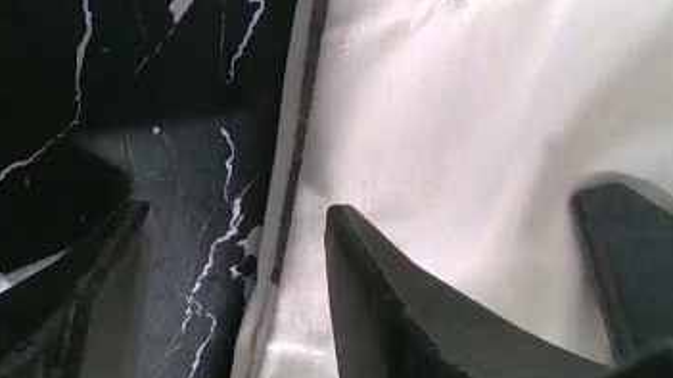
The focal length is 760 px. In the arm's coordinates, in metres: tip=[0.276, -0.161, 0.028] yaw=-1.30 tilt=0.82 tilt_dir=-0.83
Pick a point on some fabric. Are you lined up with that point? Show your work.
Fabric: at (637, 47)
Where the gripper would land, going straight down: (183, 184)
Offset right in the image ~ 0.106 m
Offset up in the image ~ 0.015 m
Image right, in the arm's axes = (cos(yaw), sin(yaw)) = (cos(-1.30), sin(-1.30)) = (0.267, -0.964)
Image up, in the arm's axes = (-sin(yaw), cos(yaw)) = (0.964, 0.267)
Move = offset right * image right + offset up * image up = 0.106 * (0.267, -0.964) + 0.015 * (0.964, 0.267) = (0.043, -0.098) m
New position = tip + move = (0.276, -0.161) + (0.043, -0.098) = (0.319, -0.259) m
Distance to move = sqrt(0.043**2 + (-0.098)**2) = 0.107 m
Lined up (within 0.02 m)? 0.107 >= 0.02, so no
